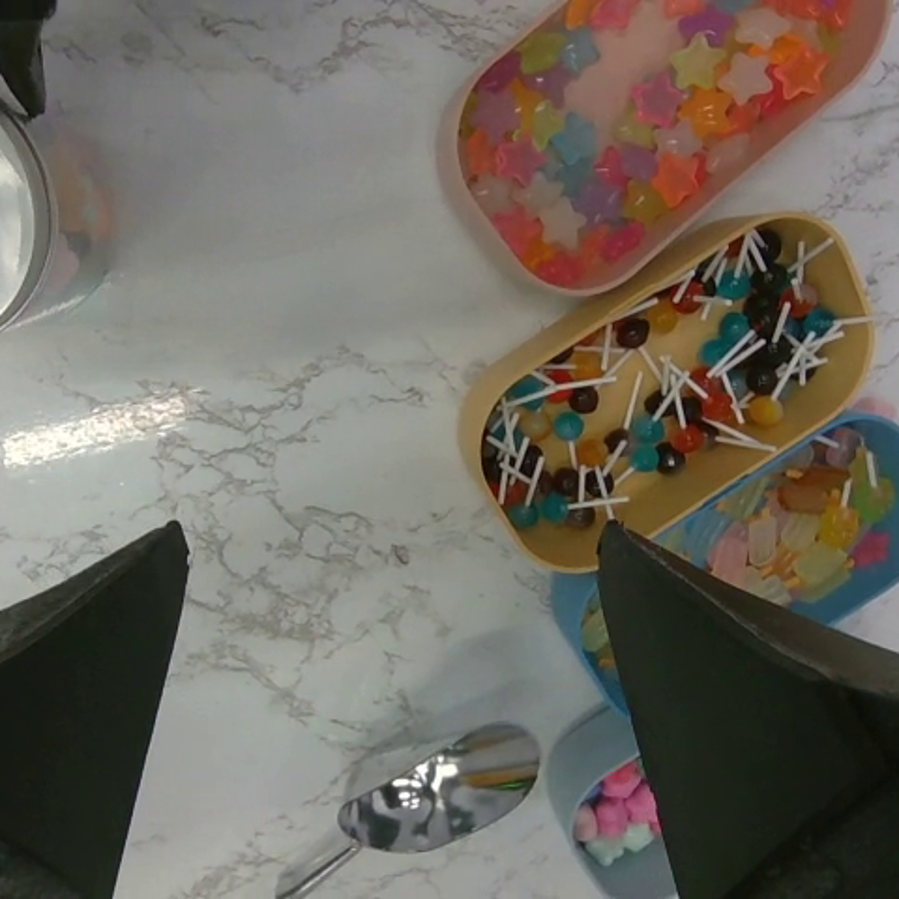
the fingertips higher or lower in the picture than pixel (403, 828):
higher
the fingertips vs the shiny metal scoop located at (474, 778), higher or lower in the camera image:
higher
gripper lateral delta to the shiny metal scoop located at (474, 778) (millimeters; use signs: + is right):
37
